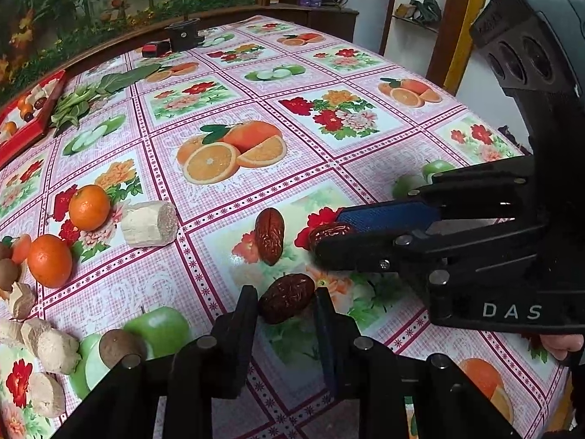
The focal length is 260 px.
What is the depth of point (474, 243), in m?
0.07
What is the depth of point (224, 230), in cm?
15.2
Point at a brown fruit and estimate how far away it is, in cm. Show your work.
Location: (289, 294)
Edge pixels: (275, 280), (297, 313)
Apparent span = √((297 − 275)² + (313 − 280)²) = 40 px
Real span ≈ 1.9 cm
Distance from the camera = focal length × real span ÷ apparent span = 260 × 1.9 ÷ 40 = 12.3 cm
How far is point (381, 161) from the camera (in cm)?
19.6
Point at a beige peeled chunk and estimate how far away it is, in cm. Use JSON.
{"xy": [150, 222], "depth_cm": 12.7}
